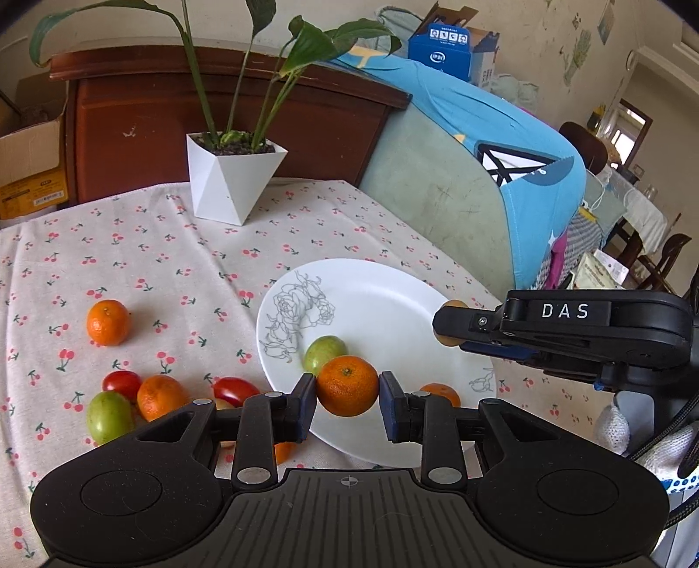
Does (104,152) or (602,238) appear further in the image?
(602,238)

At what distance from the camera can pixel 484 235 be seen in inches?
16.76

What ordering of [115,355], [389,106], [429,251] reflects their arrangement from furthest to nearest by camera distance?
[389,106]
[429,251]
[115,355]

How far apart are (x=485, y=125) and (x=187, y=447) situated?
475mm

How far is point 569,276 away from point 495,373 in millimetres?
1051

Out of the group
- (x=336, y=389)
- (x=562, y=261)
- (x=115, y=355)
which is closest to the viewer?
(x=336, y=389)

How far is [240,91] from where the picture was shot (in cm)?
29.7

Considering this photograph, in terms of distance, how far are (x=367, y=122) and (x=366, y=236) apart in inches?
8.08

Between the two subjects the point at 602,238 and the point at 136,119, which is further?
the point at 602,238

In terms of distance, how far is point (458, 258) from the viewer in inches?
18.36

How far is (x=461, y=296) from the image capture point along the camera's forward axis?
366mm

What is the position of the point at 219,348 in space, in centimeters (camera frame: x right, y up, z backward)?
(-9.3, -3.2, -21.6)

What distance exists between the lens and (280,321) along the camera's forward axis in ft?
0.783

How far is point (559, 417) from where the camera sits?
0.280 m

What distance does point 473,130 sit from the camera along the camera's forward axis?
1.280 feet

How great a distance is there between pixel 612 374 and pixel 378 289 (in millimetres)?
228

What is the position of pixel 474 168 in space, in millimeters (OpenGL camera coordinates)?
(173, 188, -408)

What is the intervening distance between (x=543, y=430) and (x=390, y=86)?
1.595ft

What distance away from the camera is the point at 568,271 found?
1033mm

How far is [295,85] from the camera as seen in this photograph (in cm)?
33.4

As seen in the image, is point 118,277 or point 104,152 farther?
point 104,152

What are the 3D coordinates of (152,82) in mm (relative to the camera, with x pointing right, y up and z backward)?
(-198, 219, -224)

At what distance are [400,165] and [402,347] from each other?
1.138ft
